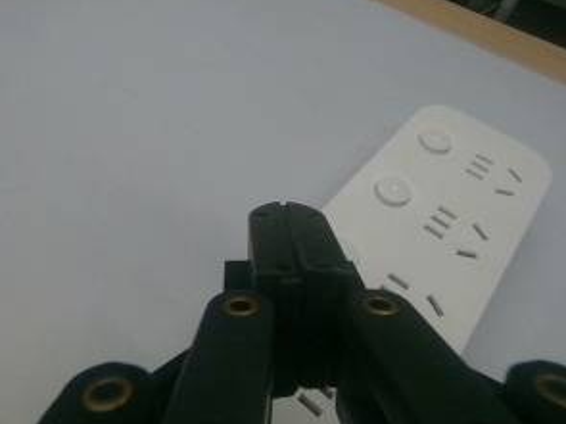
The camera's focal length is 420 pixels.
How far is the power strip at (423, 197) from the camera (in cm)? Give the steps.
True span ≈ 6.8 cm
Edges: (370, 159), (510, 261)
Apparent span = √((510 − 370)² + (261 − 159)²) = 173 px
Depth = focal length × true span ÷ apparent span = 420 × 6.8 ÷ 173 = 16.5 cm
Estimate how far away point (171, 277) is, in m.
0.177
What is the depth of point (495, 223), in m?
0.171
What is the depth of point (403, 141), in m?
0.196
